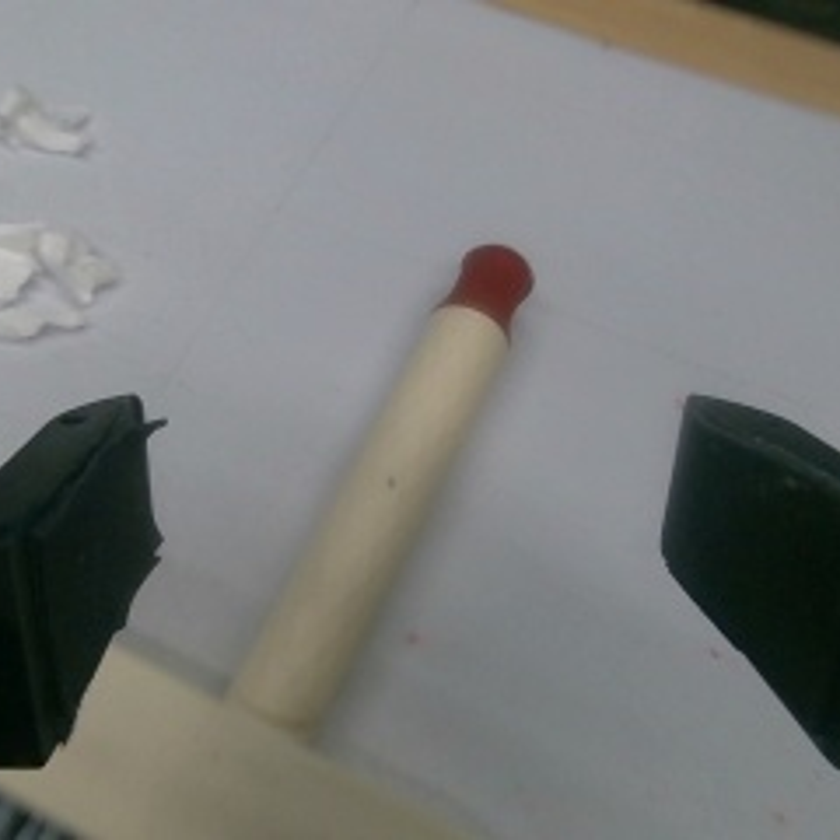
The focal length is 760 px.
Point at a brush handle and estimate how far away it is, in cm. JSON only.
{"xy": [397, 474], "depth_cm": 19.3}
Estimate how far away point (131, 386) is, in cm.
20.3
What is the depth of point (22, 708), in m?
0.069
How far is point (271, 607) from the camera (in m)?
0.175
